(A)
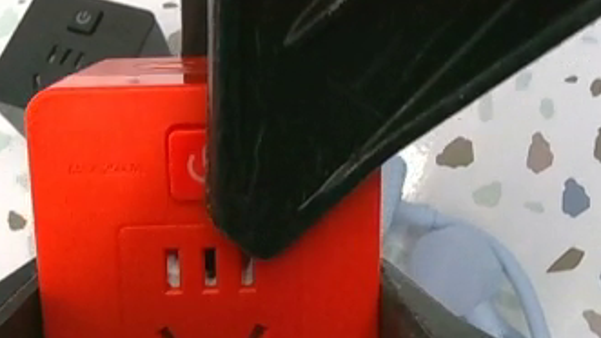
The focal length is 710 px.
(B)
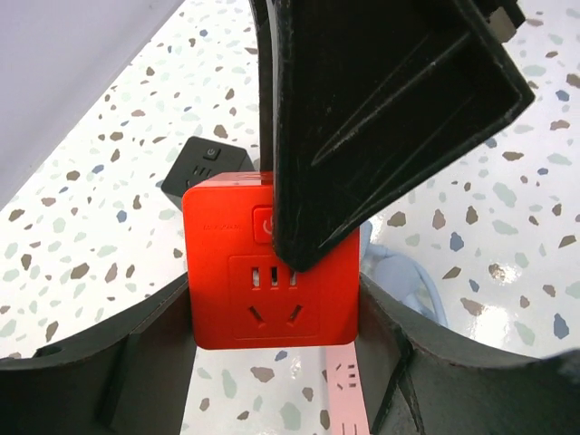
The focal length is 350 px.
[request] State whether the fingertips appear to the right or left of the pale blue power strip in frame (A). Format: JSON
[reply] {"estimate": "left"}
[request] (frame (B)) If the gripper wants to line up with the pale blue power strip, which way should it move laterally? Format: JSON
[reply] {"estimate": "right"}
